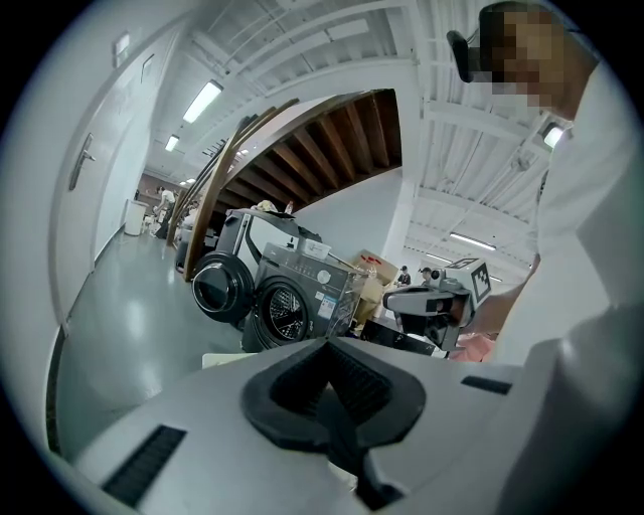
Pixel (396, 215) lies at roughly 2.10 m from the camera.
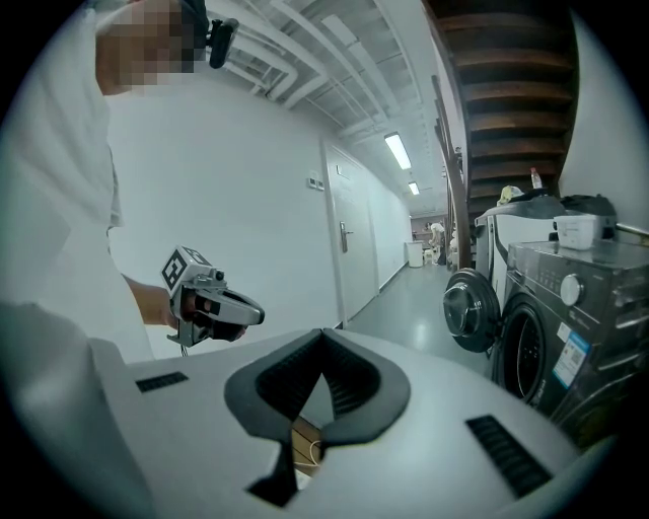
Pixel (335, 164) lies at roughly 1.67 m from the camera.
